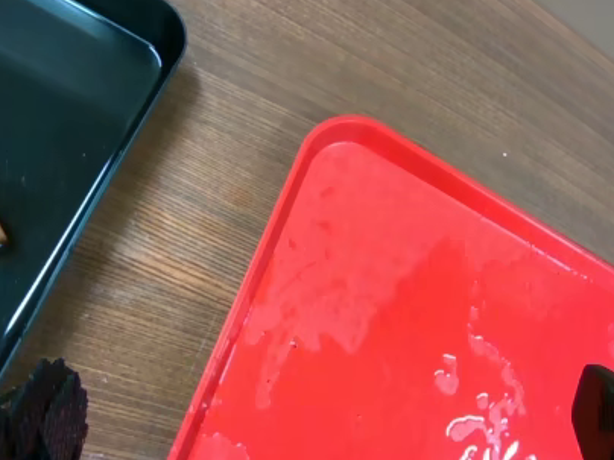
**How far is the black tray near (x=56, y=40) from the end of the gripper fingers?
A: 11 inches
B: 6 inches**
A

